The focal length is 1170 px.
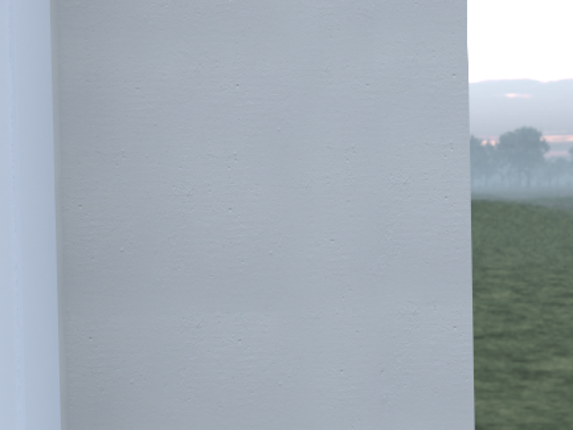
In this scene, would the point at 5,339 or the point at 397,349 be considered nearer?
the point at 5,339

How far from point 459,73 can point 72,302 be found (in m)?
0.77

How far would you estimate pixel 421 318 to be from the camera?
2.04 m

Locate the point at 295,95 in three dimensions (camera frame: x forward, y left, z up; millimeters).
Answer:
(2006, -15, 203)

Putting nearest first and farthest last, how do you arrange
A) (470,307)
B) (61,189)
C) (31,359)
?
(31,359), (61,189), (470,307)

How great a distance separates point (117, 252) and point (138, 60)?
0.33m

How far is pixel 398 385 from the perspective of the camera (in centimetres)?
204

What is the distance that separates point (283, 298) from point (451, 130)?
0.41 m

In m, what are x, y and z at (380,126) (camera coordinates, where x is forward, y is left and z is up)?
(2.03, -0.16, 0.15)

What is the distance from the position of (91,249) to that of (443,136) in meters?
0.63

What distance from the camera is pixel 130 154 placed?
77.4 inches

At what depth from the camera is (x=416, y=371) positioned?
2042mm

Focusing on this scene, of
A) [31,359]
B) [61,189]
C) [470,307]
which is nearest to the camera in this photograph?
[31,359]

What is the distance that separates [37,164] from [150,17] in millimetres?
338

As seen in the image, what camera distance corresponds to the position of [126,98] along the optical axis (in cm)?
196

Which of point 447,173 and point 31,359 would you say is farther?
point 447,173

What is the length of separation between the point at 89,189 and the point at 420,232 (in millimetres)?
571

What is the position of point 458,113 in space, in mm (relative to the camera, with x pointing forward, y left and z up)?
(2048, -293, 175)

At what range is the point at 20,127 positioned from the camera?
1.80 metres

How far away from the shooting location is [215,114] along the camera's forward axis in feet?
6.51

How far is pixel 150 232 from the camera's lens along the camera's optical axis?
1970mm

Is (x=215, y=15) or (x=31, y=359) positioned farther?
(x=215, y=15)

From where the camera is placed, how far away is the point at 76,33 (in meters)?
1.95
